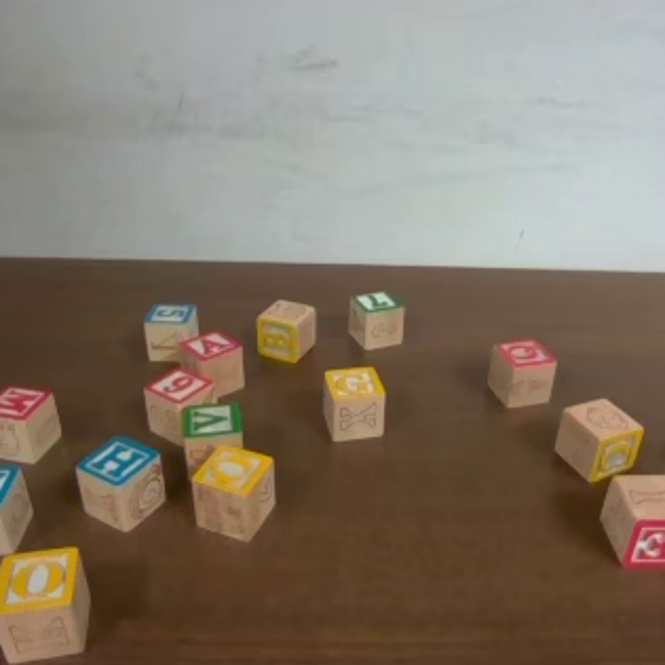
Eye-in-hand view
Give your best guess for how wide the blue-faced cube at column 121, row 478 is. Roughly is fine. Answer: About 47mm, judging by the image.
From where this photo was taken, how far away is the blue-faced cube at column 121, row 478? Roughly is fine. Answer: 325mm.
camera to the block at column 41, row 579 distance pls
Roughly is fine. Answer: The depth is 271mm.
